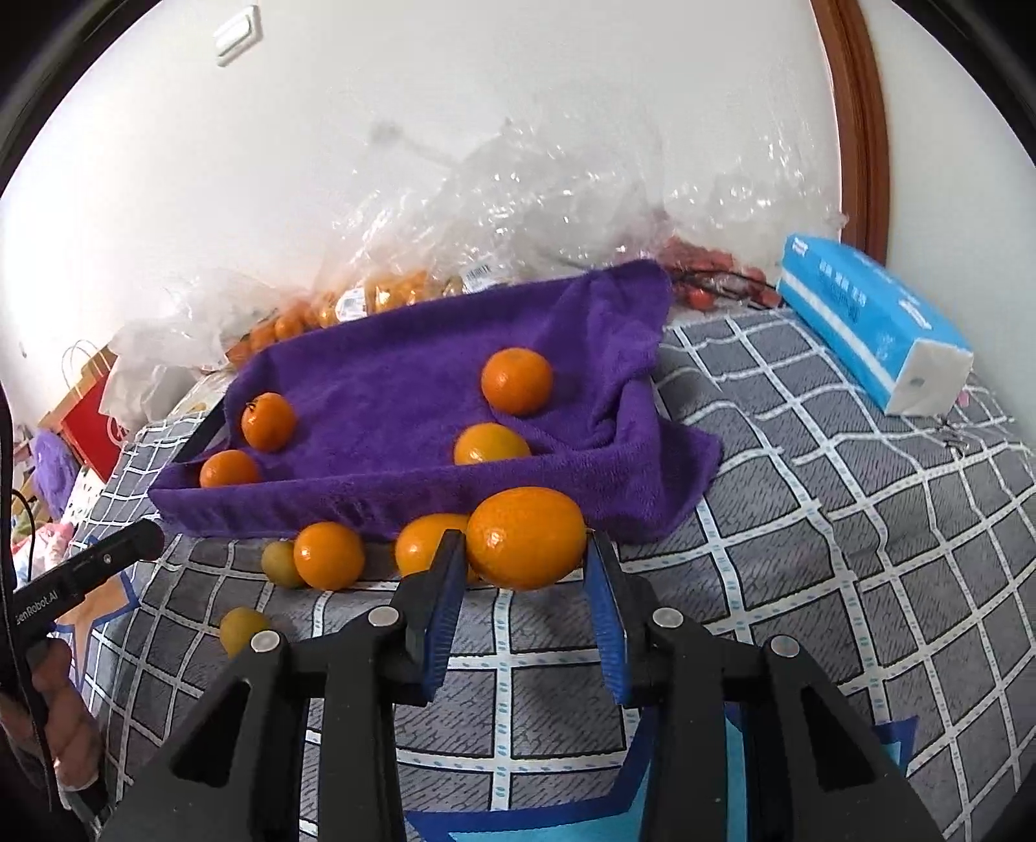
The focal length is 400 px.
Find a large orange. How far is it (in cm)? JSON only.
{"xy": [526, 536], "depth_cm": 10.7}
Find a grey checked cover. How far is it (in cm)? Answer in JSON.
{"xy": [840, 527], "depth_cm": 12.4}
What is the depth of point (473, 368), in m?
0.273
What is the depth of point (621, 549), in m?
0.154
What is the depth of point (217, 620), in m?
0.149
